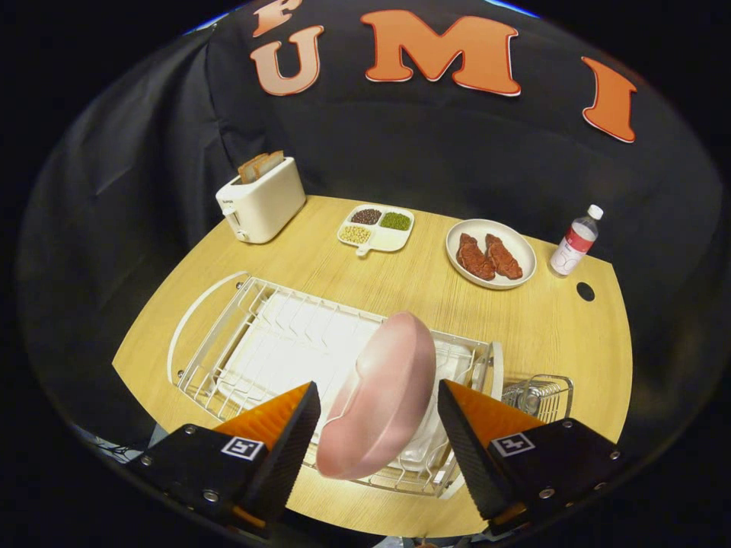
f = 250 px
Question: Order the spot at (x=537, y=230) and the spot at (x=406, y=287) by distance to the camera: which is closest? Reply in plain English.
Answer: The spot at (x=406, y=287) is closer to the camera.

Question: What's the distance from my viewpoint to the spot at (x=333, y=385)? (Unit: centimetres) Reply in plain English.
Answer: Depth: 31.0 cm.

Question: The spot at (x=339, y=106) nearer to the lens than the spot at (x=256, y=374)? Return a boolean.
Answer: false

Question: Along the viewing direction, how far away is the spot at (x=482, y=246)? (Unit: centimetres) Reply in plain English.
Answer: Maybe 47.6 cm.

